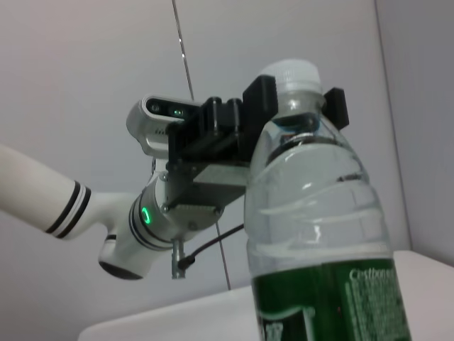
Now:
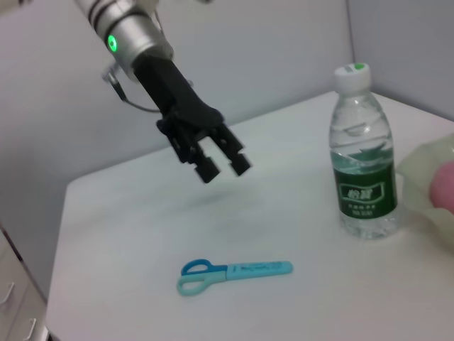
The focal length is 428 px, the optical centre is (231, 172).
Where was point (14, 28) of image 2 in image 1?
[66, 160]
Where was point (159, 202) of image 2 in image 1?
out of view
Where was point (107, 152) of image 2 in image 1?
[132, 297]
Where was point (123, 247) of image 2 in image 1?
out of view
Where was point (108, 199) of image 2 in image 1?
out of view
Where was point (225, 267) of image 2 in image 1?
out of view
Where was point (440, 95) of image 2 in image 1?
out of view
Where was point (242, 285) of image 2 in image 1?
out of view
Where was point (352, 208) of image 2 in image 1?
out of view
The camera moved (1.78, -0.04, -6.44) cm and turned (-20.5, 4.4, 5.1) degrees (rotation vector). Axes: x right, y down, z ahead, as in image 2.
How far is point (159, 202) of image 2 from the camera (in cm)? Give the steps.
In image 1: out of view, so can't triangulate
Depth by eye ≈ 64.0 cm
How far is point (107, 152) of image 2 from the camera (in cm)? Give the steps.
In image 1: (132, 297)
Lens distortion: small
Without the rotation = (132, 297) rotated by (20.5, -4.4, -5.1) degrees = (106, 151)
Disparity in x = 106 - 107 = -1 px, too small to triangulate
Depth by eye ≈ 82.7 cm
